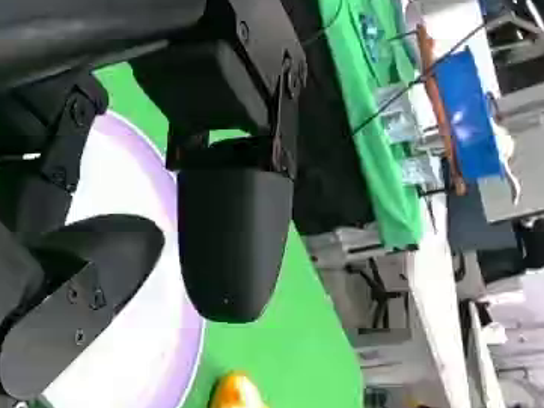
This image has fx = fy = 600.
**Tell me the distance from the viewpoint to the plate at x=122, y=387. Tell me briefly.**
Approximately 35.4 centimeters.

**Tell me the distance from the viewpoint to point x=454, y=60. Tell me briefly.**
Approximately 109.0 centimeters.

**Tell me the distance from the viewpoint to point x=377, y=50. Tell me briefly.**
Approximately 115.8 centimeters.

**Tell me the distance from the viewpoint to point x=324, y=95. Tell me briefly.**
Approximately 101.2 centimeters.

